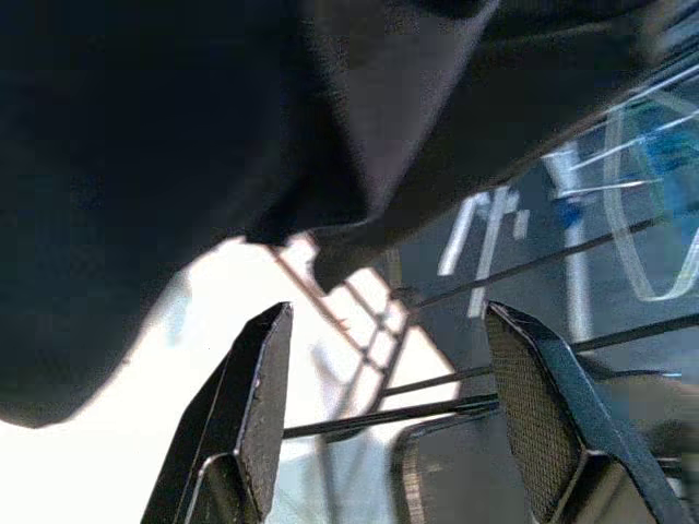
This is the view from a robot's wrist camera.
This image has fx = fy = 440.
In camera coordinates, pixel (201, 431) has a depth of 70 millimetres.
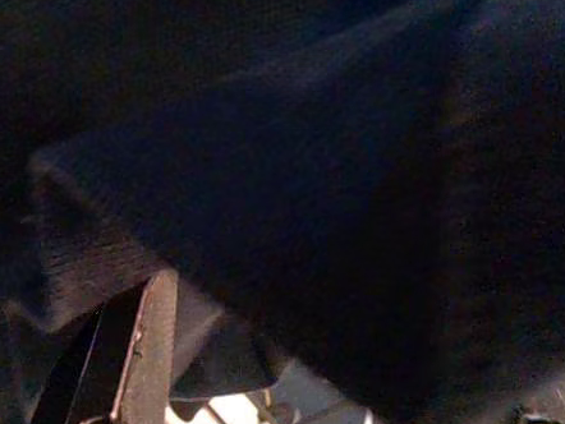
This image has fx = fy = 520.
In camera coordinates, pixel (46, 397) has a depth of 69 millimetres.
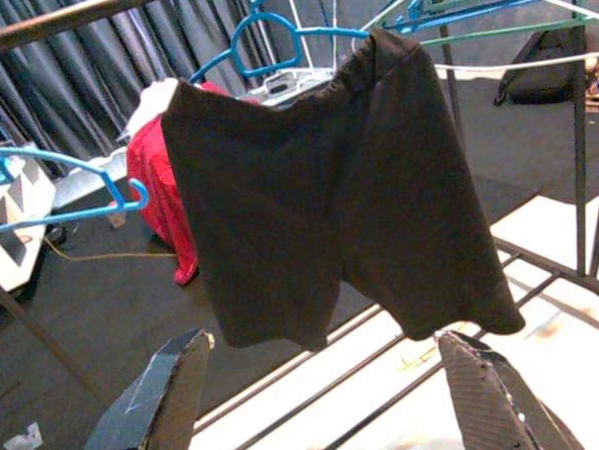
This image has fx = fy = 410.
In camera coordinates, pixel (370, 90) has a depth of 428 millimetres.
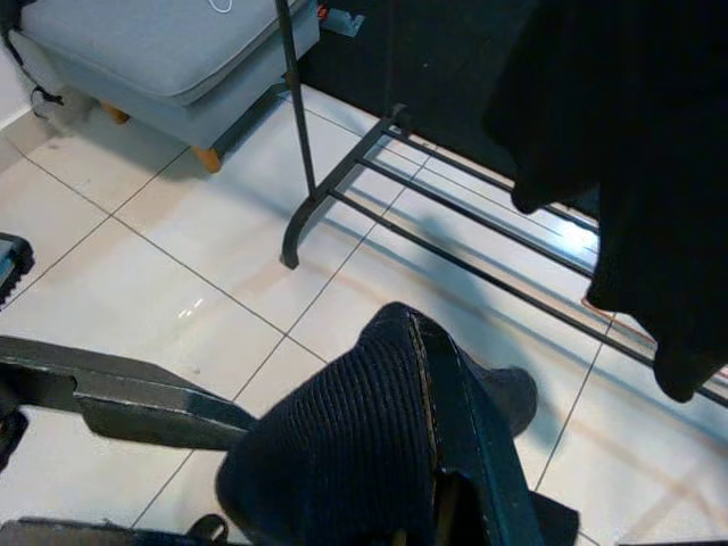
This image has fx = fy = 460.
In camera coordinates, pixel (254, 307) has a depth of 996 millimetres.
